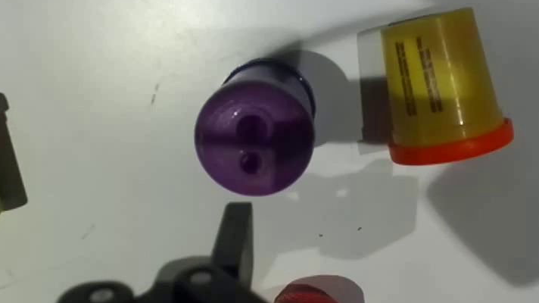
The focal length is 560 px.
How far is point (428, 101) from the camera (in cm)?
21.4
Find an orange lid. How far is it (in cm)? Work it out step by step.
Position in the image: (465, 148)
Edge pixels: (391, 158), (513, 133)
Size in pixels = sqrt((513 - 391)^2 + (158 - 133)^2) = 125 px
Physical size: about 4.9 cm
Distance from the camera = focal length * physical size / size in pixels = 560 * 4.9 / 125 = 22.0 cm
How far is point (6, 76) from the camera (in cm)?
26.2
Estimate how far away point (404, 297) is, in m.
0.291
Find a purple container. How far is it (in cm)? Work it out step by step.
Position in the image: (253, 124)
Edge pixels: (216, 91), (305, 169)
Size in pixels = sqrt((305 - 216)^2 + (169 - 91)^2) = 118 px
Physical size: about 4.4 cm
Distance from the camera = focal length * physical size / size in pixels = 560 * 4.4 / 118 = 20.9 cm
